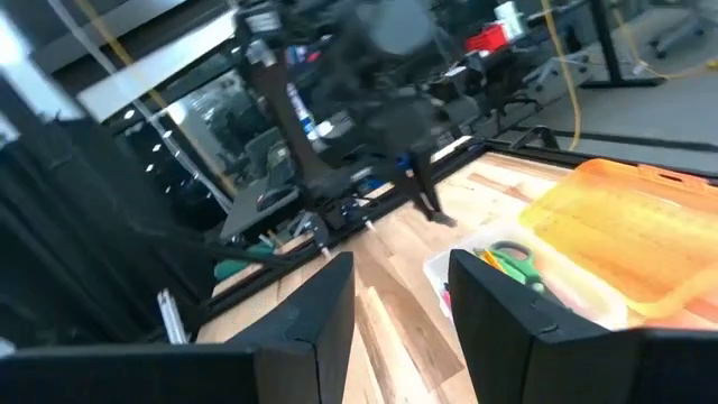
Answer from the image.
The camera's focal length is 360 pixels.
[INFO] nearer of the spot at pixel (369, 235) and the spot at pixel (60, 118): spot at pixel (369, 235)
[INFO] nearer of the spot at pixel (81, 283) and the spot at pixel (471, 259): spot at pixel (471, 259)
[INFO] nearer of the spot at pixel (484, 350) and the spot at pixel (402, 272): spot at pixel (484, 350)
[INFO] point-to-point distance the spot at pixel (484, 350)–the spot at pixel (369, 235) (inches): 26
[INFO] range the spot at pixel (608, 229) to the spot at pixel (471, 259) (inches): 15
